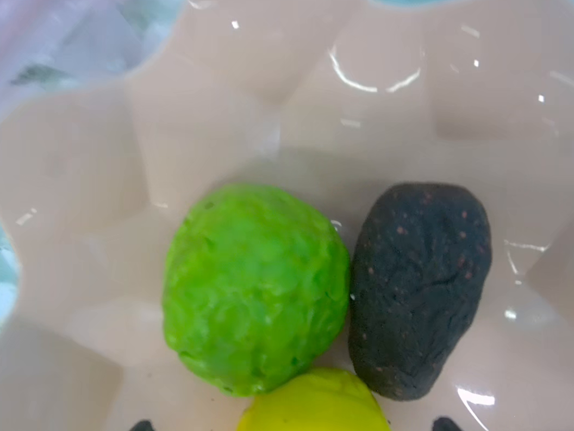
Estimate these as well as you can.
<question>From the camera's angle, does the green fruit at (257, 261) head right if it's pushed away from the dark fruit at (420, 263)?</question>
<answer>no</answer>
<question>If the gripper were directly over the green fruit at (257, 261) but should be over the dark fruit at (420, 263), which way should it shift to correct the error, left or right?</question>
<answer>right</answer>
